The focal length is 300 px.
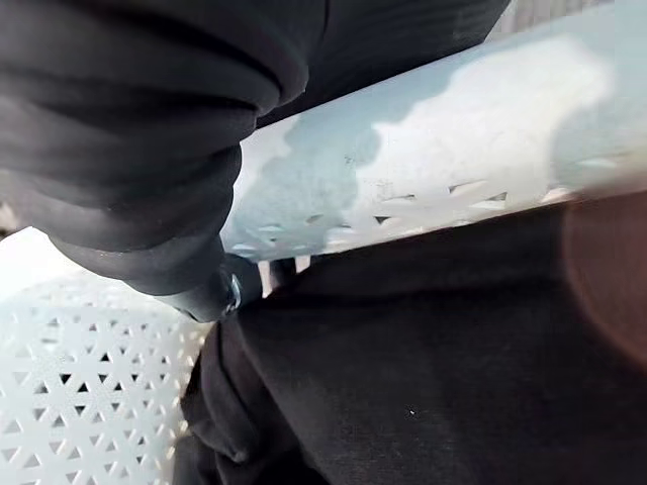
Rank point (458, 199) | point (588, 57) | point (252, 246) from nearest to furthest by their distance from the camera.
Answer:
point (588, 57), point (458, 199), point (252, 246)

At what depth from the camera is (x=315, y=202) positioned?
0.091 meters

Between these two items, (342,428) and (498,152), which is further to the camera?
(342,428)

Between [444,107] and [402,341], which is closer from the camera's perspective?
[444,107]

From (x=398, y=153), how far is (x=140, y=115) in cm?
5.7

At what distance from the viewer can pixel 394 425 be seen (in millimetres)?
96

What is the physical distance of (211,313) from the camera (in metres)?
0.102

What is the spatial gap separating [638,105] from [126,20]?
9.4cm

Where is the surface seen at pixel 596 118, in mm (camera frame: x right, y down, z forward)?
(63, -30, 67)

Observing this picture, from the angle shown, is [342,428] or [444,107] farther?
[342,428]

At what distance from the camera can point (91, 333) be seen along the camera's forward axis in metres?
0.144

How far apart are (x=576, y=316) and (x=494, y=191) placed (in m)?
0.046

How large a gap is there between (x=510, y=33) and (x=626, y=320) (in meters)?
0.081

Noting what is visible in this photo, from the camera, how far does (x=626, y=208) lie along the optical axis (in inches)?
3.28

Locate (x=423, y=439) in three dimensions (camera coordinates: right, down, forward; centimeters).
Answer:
(3.3, 5.6, 9.3)

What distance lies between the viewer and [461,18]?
0.068 meters

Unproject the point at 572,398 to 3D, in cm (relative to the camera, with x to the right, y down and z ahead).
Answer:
(7.2, 4.0, 8.4)

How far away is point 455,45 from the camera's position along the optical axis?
0.245 ft

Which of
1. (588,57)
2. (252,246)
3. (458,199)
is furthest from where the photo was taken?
(252,246)

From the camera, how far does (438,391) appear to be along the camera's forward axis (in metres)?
0.093

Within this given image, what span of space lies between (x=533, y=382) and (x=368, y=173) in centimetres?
7.6

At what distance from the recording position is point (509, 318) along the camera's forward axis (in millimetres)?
92
